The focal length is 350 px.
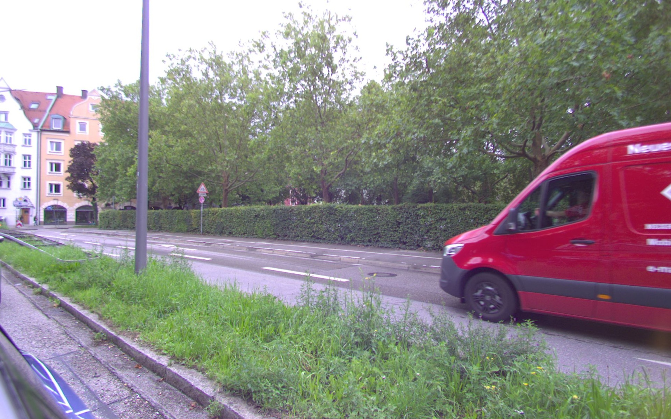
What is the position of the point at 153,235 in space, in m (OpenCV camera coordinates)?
(-13.41, 2.03, 26.52)

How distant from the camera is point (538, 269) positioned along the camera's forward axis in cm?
445

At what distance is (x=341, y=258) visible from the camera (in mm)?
12171

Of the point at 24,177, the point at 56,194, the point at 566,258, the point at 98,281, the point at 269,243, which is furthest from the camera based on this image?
the point at 56,194

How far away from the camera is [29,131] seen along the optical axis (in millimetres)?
58499

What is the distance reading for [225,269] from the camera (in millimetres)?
10183

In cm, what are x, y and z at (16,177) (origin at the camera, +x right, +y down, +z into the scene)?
(-5204, -499, 5791)

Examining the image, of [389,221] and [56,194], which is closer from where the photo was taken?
[389,221]

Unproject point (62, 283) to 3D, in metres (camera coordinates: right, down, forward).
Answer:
(-4.88, 1.34, 6.35)

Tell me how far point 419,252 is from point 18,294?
11.7m

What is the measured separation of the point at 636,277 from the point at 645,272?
3.6 inches

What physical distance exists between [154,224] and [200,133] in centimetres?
962

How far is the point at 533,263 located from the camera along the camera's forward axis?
4.55 metres

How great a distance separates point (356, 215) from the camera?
16.0 metres

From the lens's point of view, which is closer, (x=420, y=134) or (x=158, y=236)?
(x=420, y=134)

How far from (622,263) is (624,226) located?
0.41 meters

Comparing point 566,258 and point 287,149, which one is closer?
point 566,258

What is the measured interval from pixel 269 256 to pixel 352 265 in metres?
3.74

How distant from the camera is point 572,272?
424 centimetres

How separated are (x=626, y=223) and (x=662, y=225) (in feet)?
1.00

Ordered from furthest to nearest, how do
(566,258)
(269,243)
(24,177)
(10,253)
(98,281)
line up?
(24,177), (269,243), (10,253), (98,281), (566,258)

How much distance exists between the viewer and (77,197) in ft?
199

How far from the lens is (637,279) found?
383cm
